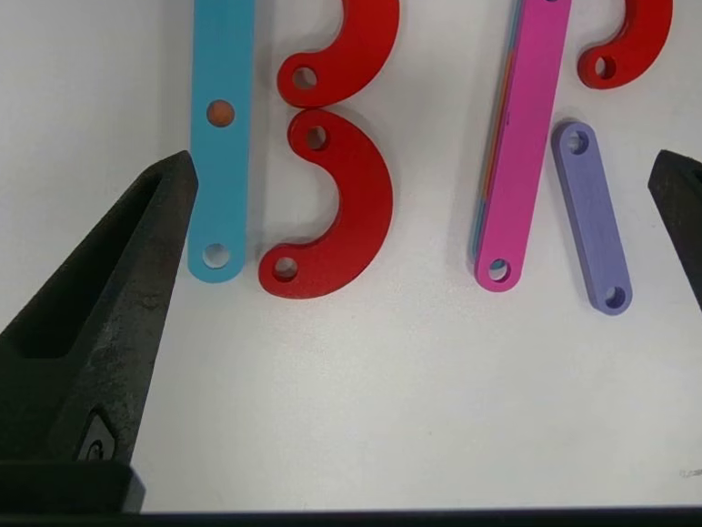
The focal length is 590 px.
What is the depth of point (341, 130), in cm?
21.9
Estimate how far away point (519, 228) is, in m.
0.237
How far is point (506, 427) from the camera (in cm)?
25.8
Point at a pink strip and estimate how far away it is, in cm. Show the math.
Position in the image: (539, 41)
Endpoints: (499, 124), (548, 132)
Size in the image = √((548 − 499)² + (132 − 124)²) = 50 px
Real size ≈ 2.1 cm
Depth = focal length × real size ÷ size in the image = 590 × 2.1 ÷ 50 = 24.8 cm
